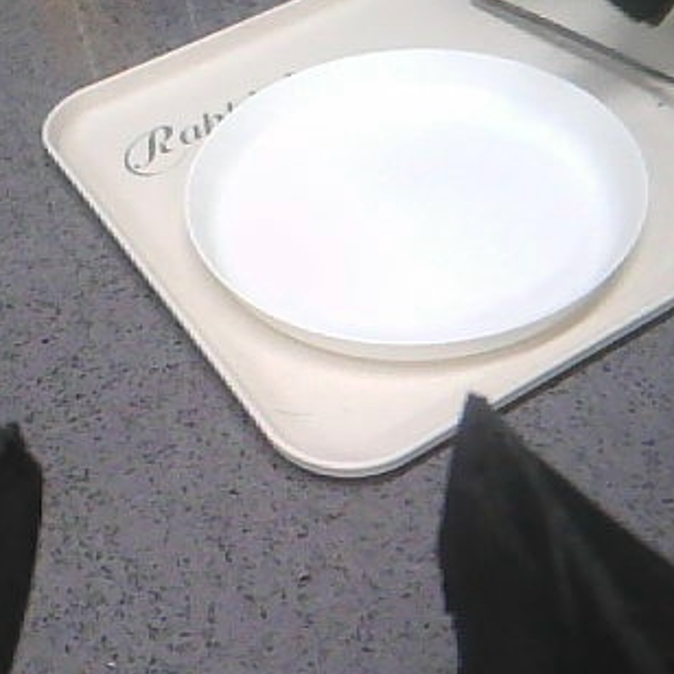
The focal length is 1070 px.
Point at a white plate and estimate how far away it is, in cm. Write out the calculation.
Pixel: (405, 206)
Endpoints: (187, 205), (646, 205)
Span in the image = 646 - 187 = 459 px
True span ≈ 18.1 cm
Distance from the camera = focal length * true span / span in the image = 1070 * 18.1 / 459 = 42.2 cm
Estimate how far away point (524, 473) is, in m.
0.100
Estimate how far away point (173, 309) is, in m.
0.408
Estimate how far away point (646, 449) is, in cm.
34.9
